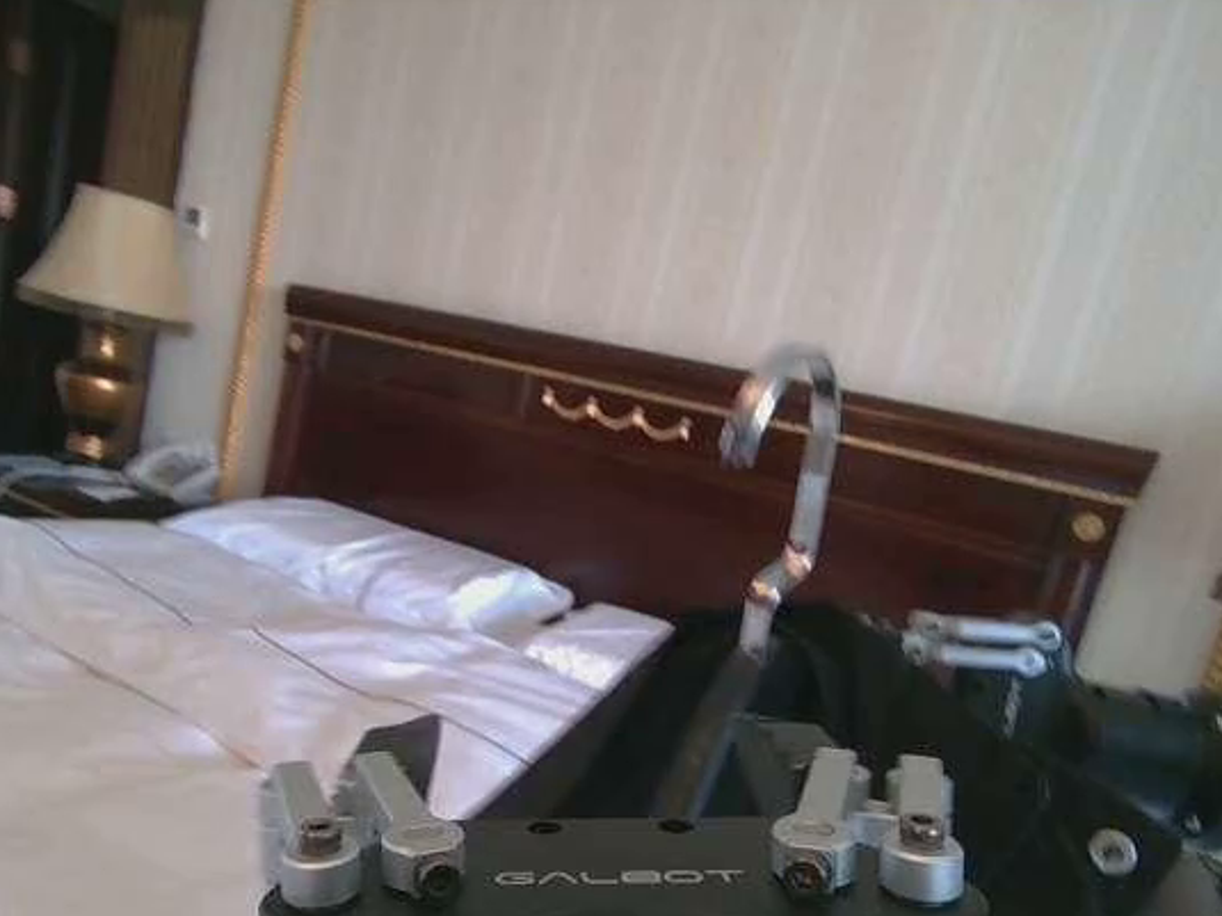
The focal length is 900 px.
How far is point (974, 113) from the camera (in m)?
1.641
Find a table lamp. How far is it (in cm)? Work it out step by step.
Pixel: (110, 270)
Endpoints: (57, 392), (155, 203)
Size in pixels = √((155 − 57)² + (392 − 203)²) = 213 px
Real size ≈ 57.6 cm
Distance = focal length × real size ÷ size in pixels = 900 × 57.6 ÷ 213 = 243.4 cm
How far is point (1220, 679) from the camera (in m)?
1.469
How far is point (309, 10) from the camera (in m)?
2.365
